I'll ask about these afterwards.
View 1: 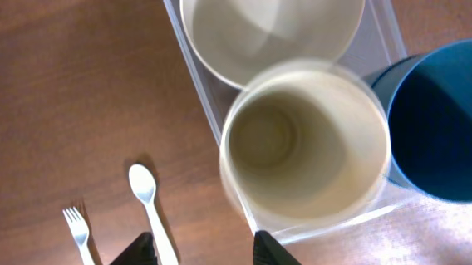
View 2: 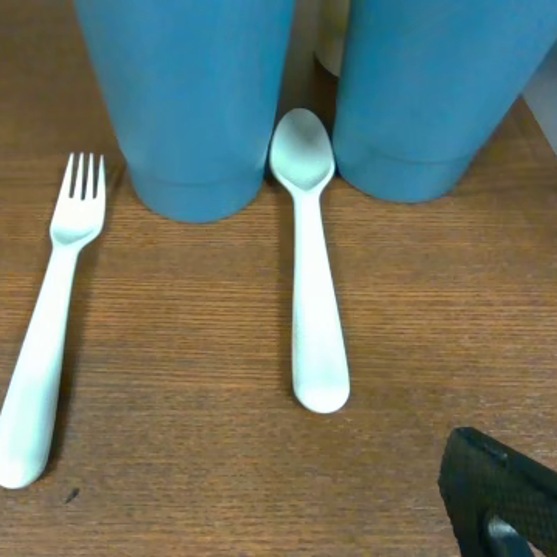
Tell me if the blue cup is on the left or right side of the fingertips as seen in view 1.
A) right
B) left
A
